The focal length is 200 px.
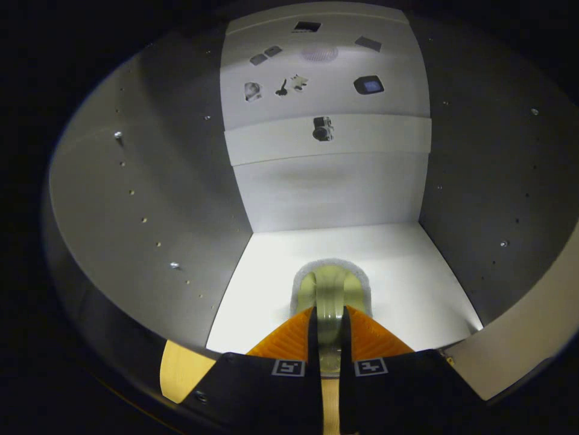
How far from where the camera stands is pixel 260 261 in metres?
0.332

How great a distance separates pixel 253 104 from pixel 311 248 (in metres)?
0.299

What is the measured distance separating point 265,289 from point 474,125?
38.0 cm

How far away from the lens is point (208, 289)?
23.9 centimetres

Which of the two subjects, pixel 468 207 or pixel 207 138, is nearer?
pixel 468 207

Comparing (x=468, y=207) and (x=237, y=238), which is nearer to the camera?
(x=468, y=207)

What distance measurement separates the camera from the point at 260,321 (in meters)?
0.219

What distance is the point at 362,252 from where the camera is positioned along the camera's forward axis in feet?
0.998

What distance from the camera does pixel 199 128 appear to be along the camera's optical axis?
0.772 feet

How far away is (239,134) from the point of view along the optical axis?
0.302 metres

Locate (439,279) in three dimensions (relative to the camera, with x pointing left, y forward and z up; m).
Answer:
(-0.211, 0.210, -0.103)

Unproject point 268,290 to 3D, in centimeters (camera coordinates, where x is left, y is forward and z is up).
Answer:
(3.5, 26.6, -11.9)

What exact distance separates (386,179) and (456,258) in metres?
0.195

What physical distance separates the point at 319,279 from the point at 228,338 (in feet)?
0.525

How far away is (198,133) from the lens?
0.771 ft

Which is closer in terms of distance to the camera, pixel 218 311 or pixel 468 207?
pixel 468 207

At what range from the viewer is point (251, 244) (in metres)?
0.383

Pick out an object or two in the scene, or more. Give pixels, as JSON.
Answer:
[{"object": "open cabinet", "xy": [140, 199]}]
